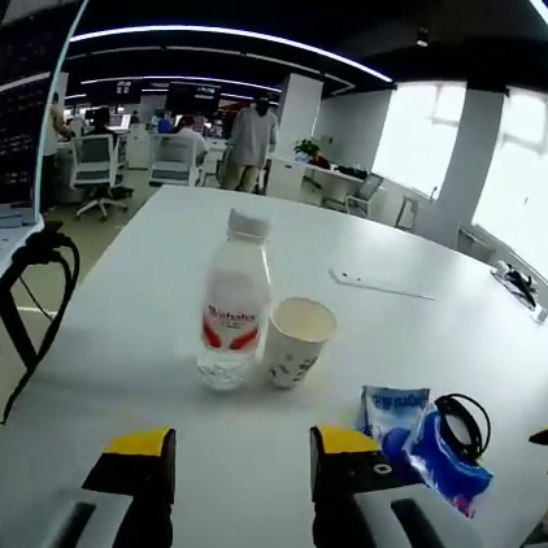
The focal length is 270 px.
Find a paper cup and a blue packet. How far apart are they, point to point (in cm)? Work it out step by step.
Paper cup: pixel (295, 342), depth ≈ 23.4 cm
Blue packet: pixel (401, 434), depth ≈ 23.5 cm
Offset across the image ≈ 16.2 cm
Depth offset = 23.5 − 23.4 = 0.1 cm
Straight-line distance = √(offset across the image² + depth offset²) = √(16.2² + 0.1²) = 16.2 cm
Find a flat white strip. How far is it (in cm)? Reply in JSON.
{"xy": [379, 285], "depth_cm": 54.0}
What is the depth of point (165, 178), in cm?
230.2
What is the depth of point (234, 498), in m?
0.185
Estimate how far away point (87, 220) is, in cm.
238.1
